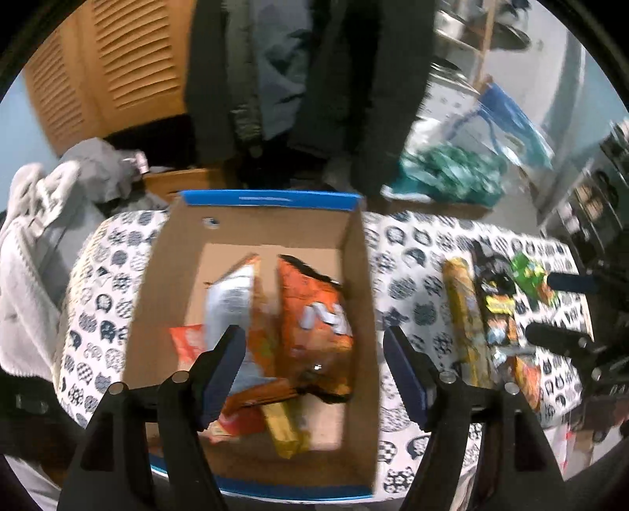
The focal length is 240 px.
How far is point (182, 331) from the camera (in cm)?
23.7
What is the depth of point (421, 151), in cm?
48.5
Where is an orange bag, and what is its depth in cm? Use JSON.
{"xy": [317, 339], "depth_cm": 22.3}
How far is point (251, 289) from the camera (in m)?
0.233
